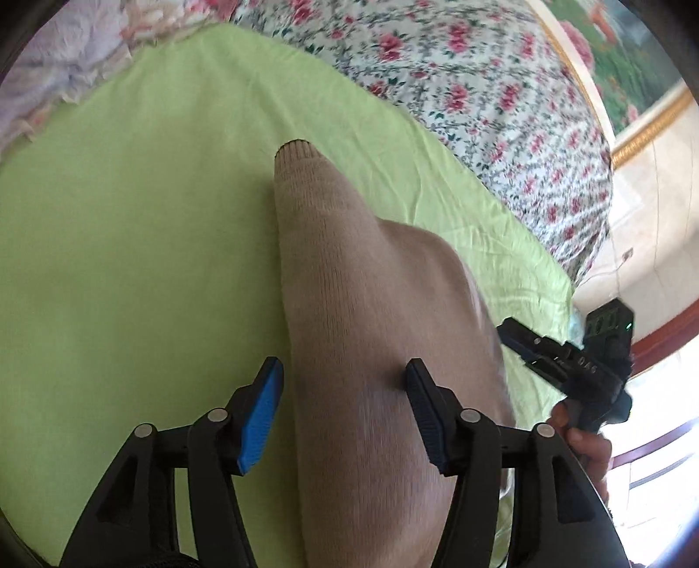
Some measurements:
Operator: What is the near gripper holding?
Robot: It doesn't appear to be gripping anything; its open jaws are at the brown garment.
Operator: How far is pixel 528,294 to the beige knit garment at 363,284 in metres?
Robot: 0.525 metres.
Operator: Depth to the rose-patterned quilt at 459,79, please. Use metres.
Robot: 0.296 metres.
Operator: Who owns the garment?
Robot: Can't tell from the photo.
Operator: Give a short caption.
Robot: A brown knit garment lies on a green sheet between two black grippers, with floral fabric behind.
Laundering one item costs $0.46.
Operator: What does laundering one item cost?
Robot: $0.46
